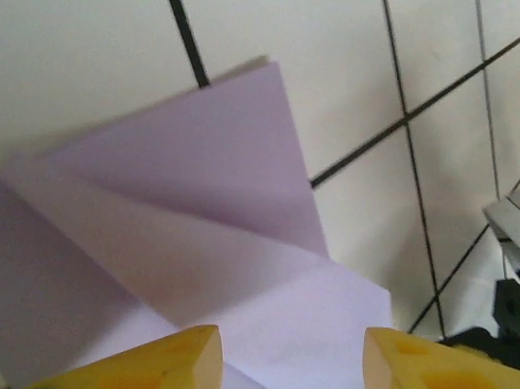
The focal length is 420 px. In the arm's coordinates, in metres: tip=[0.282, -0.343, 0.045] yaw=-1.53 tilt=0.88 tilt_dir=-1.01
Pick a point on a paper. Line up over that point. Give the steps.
Paper: pixel (184, 205)
Going straight down, the gripper lands at: (198, 309)
Gap right in the picture ≈ -0.004 m
Gap up in the picture ≈ 0.029 m
Picture right, in the arm's axes = (cos(yaw), sin(yaw)) = (cos(-1.53), sin(-1.53)) = (0.041, -0.999)
Picture up, in the arm's axes = (-sin(yaw), cos(yaw)) = (0.999, 0.041)
Move = gap right * picture right + gap up * picture up = -0.004 * (0.041, -0.999) + 0.029 * (0.999, 0.041) = (0.029, 0.005) m
Goal = tip + move = (0.282, -0.343) + (0.029, 0.005) = (0.311, -0.338) m
Length of the move = sqrt(0.029^2 + 0.005^2) = 0.029 m
Lined up already (within 0.02 m)? 0.029 >= 0.02, so no
